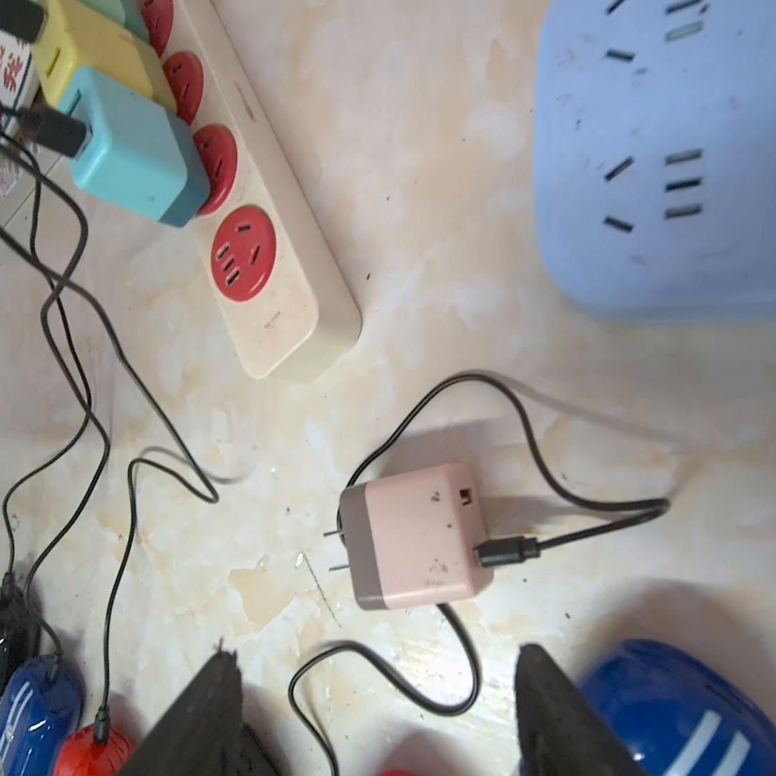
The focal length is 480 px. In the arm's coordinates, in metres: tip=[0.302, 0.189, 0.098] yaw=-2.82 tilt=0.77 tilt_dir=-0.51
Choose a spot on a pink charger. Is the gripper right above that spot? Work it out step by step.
Pink charger: at (414, 537)
Where the gripper would land: (516, 577)
Error right in the picture ~ -0.025 m
Error up in the picture ~ 0.015 m
Picture right, in the arm's axes = (cos(yaw), sin(yaw)) = (cos(-2.82), sin(-2.82)) = (-0.949, -0.316)
Picture up, in the arm's axes = (-sin(yaw), cos(yaw)) = (0.316, -0.949)
Move = error right * picture right + error up * picture up = -0.025 * (-0.949, -0.316) + 0.015 * (0.316, -0.949) = (0.028, -0.006) m
Target = tip + move = (0.302, 0.189) + (0.028, -0.006) = (0.330, 0.183) m
Distance to move = sqrt(0.028**2 + (-0.006)**2) = 0.029 m
Lined up (within 0.02 m)? 0.029 >= 0.02, so no
